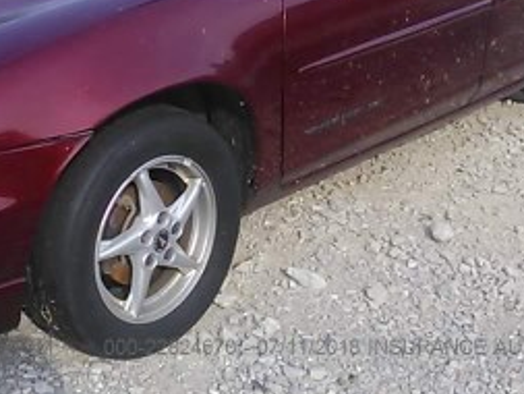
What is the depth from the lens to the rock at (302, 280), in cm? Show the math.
Edge pixels: (283, 271), (326, 284)
Real span across the view ≈ 14.4 cm
Apparent span = √((326 − 283)² + (284 − 271)²) = 45 px
Focal length ≈ 1220 px
Depth = focal length × real span / apparent span = 1220 × 14.4 / 45 = 390.4 cm
